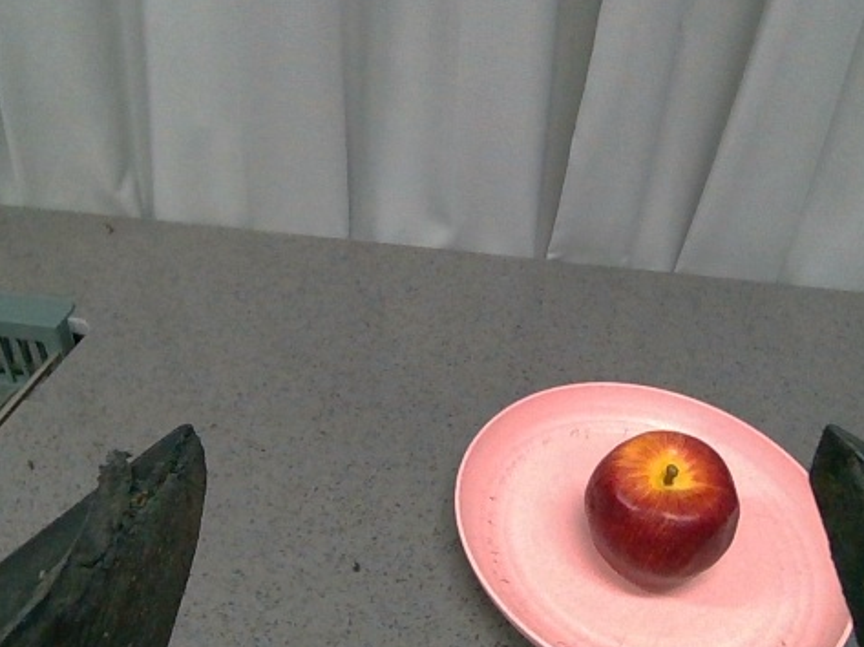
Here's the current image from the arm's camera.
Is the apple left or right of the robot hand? Right.
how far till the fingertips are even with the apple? 19.5 centimetres.
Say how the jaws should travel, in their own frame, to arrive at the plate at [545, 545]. Right: 5.6 centimetres / down: 26.4 centimetres / forward: 22.5 centimetres.
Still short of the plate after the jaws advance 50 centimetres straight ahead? No.
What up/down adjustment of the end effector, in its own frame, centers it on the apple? Down: 20.5 centimetres.
